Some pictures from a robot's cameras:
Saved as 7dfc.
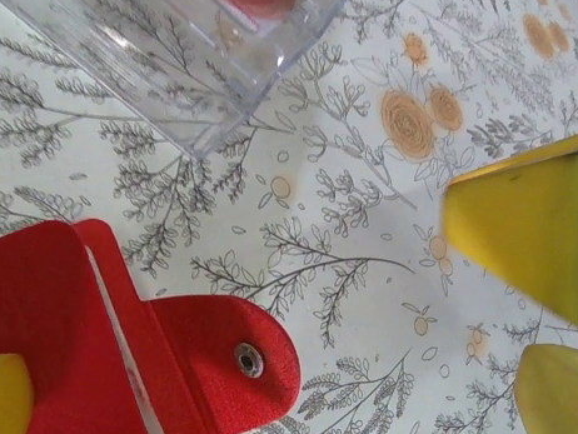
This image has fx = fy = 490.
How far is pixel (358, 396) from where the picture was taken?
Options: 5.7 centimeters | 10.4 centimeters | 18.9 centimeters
18.9 centimeters
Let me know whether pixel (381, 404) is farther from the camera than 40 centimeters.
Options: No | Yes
No
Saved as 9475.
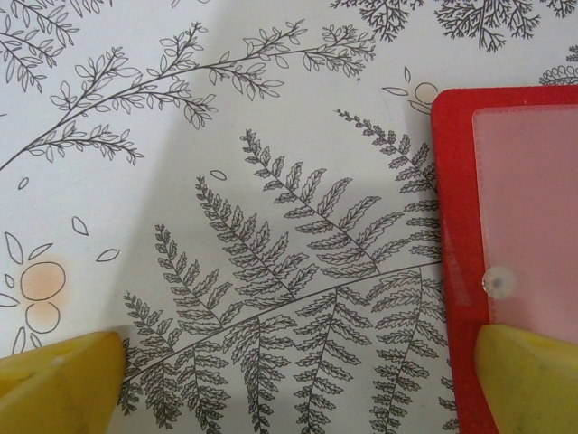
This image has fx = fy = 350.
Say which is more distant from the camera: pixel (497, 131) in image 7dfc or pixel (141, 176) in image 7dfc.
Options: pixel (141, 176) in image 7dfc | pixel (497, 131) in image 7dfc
pixel (497, 131) in image 7dfc
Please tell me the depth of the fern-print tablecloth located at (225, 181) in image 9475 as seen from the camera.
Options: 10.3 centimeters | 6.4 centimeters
10.3 centimeters
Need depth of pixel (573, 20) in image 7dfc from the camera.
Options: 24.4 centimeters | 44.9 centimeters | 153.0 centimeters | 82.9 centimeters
44.9 centimeters
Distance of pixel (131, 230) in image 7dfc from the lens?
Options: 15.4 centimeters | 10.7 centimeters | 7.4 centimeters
15.4 centimeters
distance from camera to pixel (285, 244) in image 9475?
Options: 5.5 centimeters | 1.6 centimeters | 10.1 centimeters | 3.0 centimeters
10.1 centimeters
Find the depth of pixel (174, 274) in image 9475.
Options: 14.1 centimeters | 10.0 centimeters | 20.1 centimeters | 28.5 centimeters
10.0 centimeters
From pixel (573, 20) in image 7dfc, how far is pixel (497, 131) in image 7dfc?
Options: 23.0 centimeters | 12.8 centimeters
23.0 centimeters
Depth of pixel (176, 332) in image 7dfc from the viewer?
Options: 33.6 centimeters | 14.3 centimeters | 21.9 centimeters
14.3 centimeters
